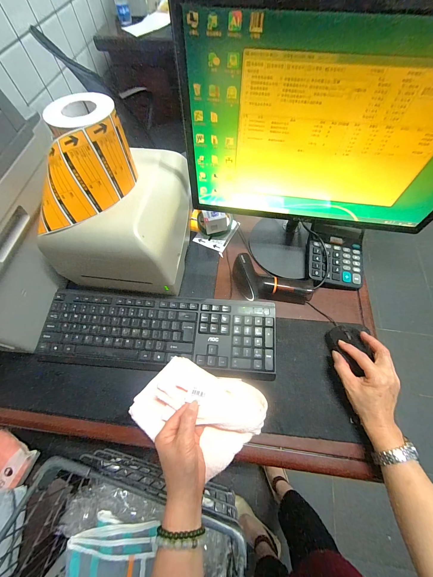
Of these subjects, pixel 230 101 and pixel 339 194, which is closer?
pixel 230 101

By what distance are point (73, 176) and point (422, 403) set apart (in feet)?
5.147

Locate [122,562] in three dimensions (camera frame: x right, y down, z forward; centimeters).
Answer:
(-14.5, 42.1, 35.6)

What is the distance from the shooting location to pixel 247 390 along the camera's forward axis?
34.9 cm

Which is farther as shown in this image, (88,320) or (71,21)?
(71,21)

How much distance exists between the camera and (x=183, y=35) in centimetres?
25.9

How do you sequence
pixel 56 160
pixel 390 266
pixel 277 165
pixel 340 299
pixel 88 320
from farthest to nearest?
pixel 390 266, pixel 340 299, pixel 88 320, pixel 277 165, pixel 56 160

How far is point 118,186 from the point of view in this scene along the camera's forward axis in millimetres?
338

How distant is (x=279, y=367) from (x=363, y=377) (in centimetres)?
12.9

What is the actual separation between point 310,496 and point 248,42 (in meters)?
1.310

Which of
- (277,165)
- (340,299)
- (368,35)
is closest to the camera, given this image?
(368,35)

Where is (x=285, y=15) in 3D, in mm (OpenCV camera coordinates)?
(69, -274, 233)

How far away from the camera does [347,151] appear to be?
33.3 centimetres

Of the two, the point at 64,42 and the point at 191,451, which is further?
the point at 64,42

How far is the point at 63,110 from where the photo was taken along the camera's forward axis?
0.289m

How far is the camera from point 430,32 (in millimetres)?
226

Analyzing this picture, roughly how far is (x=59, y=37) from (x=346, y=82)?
1324 millimetres

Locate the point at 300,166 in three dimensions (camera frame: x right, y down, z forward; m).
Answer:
(0.134, -0.193, 0.367)

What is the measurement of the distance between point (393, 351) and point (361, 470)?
3.519 ft

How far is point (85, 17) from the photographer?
1061 millimetres

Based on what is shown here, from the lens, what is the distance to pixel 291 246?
0.532m

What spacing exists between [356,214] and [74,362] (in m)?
0.574

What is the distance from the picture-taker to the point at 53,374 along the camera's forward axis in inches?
16.16
